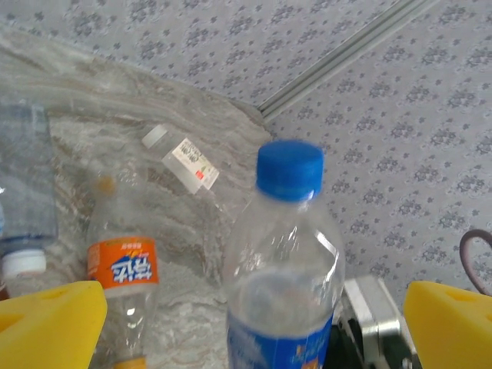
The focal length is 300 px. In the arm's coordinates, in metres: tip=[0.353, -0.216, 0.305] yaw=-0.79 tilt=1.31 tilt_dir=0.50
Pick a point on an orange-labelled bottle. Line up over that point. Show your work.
Orange-labelled bottle: at (119, 265)
Where the gripper would land: below the image
Gap right in the image ≈ 0.038 m
Gap up in the image ≈ 0.104 m
Image right, in the arm's axes = (cos(yaw), sin(yaw)) = (cos(-0.79), sin(-0.79)) = (0.704, -0.710)
Image up, in the arm's axes = (-sin(yaw), cos(yaw)) = (0.710, 0.704)
Move = gap right × image right + gap up × image up = 0.038 × (0.704, -0.710) + 0.104 × (0.710, 0.704) = (0.101, 0.046) m
New position = tip + move = (0.353, -0.216) + (0.101, 0.046) = (0.454, -0.170) m
Length of the move = √(0.101² + 0.046²) = 0.111 m
Lined up already (within 0.02 m)? 0.111 ≥ 0.02, so no
